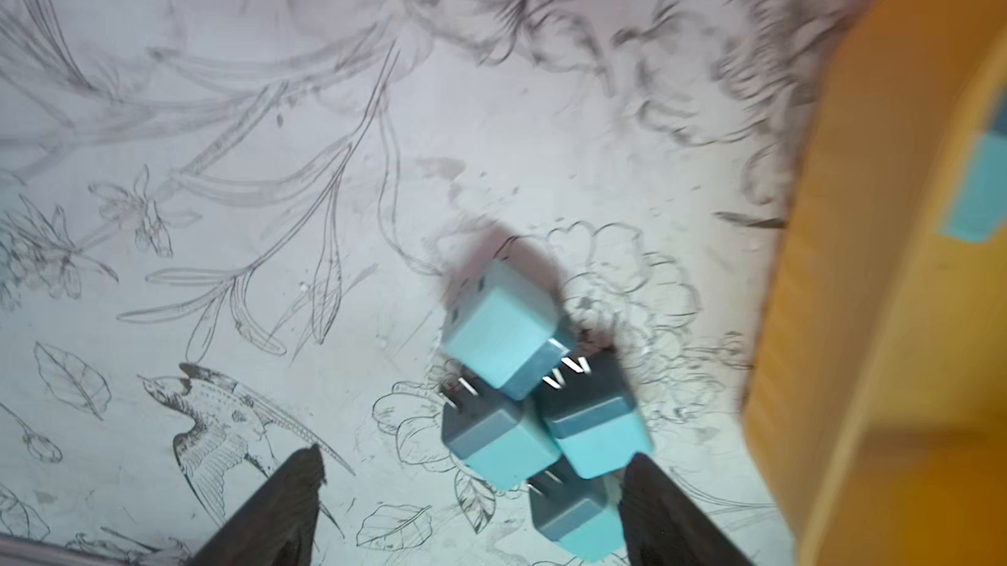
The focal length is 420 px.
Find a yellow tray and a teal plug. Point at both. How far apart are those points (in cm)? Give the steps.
Yellow tray: pixel (927, 481), depth ≈ 21.4 cm
Teal plug: pixel (494, 434), depth ≈ 19.1 cm
Difference across the image ≈ 22.7 cm
Depth difference = 21.4 − 19.1 = 2.3 cm
Total distance = √(difference across the image² + depth difference²) = √(22.7² + 2.3²) = 22.8 cm
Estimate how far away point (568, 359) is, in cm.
19.5
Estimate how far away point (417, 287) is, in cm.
19.4
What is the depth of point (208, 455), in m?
0.24
